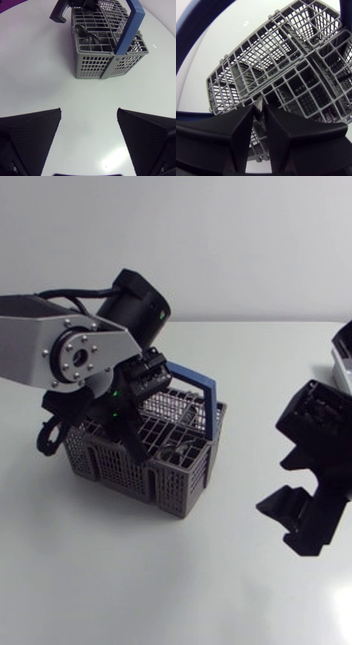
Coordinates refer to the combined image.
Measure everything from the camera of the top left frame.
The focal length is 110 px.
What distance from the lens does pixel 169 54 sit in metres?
0.385

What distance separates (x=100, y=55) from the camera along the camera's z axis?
18.3cm

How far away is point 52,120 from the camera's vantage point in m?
0.095

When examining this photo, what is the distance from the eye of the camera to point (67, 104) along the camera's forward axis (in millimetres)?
263

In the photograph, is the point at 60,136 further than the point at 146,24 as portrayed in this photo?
No

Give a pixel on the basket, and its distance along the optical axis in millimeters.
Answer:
(95, 63), 216 millimeters

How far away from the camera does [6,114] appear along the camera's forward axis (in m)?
0.228

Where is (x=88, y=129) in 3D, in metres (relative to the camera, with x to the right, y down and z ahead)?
(0.000, 0.098, 0.250)

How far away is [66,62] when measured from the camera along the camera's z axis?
0.298m

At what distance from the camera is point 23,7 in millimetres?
368

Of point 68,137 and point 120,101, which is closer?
point 68,137

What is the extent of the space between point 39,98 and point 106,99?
170 mm

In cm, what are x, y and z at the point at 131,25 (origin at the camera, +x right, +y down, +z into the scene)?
(5.9, -8.5, 12.5)

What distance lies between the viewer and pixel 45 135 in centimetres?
8.2

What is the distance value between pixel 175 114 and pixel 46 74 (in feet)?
1.437

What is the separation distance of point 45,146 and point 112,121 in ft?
0.684

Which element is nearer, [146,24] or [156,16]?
[146,24]
